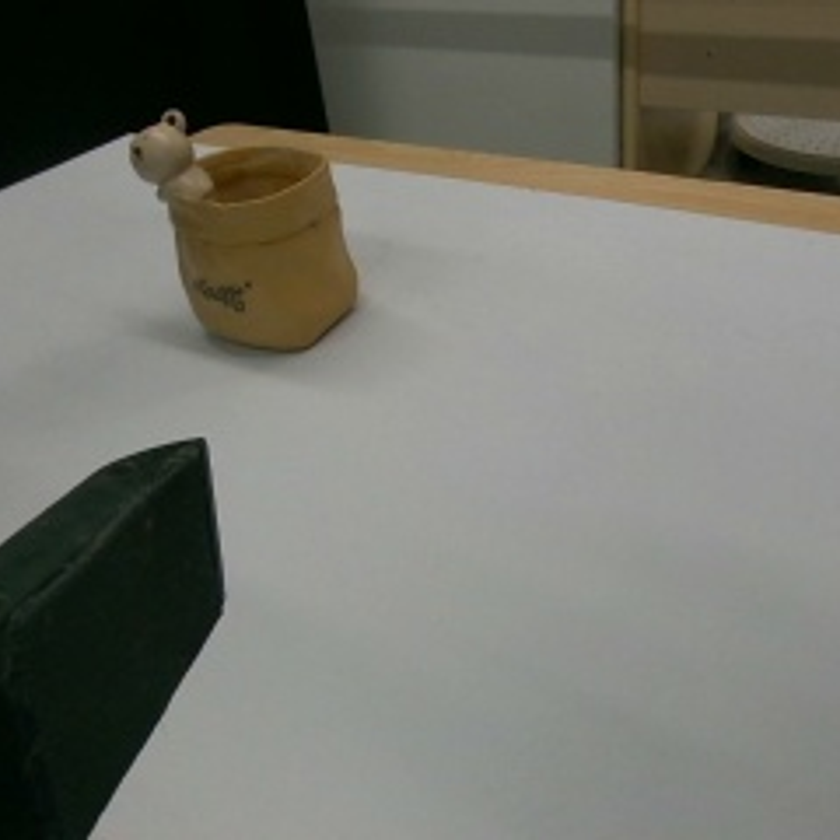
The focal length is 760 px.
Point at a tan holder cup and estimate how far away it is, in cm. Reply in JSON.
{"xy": [267, 271], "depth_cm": 33.9}
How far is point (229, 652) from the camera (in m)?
0.236
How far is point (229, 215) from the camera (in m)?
0.321
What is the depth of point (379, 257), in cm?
43.6
